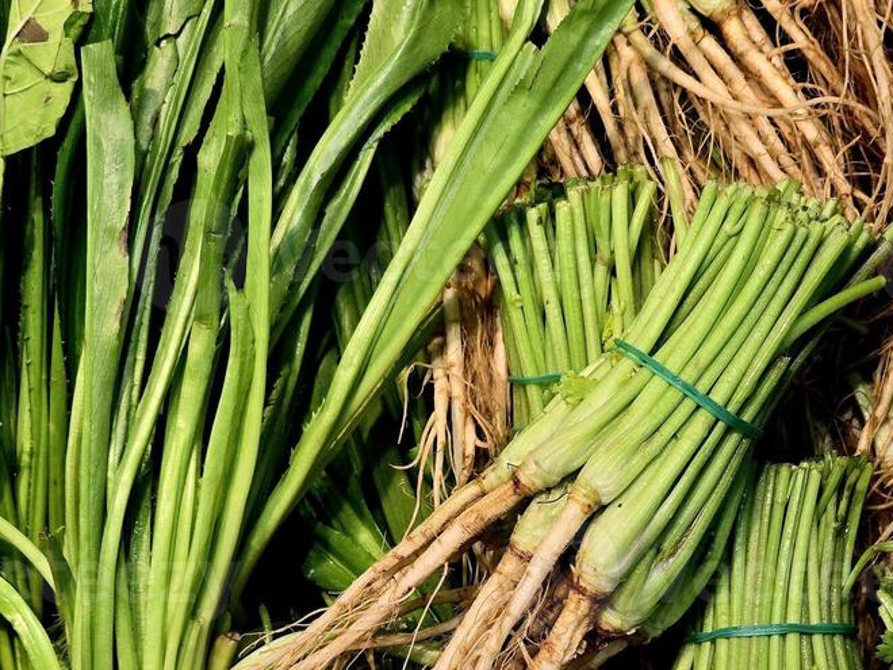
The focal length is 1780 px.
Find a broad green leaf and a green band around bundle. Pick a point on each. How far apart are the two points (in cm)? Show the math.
Broad green leaf: at (99, 297), depth ≈ 37.7 cm
Green band around bundle: at (771, 631), depth ≈ 38.9 cm
Gap across the image ≈ 16.1 cm
Depth gap = 38.9 − 37.7 = 1.2 cm
Total distance = √(gap across the image² + depth gap²) = √(16.1² + 1.2²) = 16.1 cm
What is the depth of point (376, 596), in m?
0.385
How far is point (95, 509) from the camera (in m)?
0.379
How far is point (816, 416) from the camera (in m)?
0.420
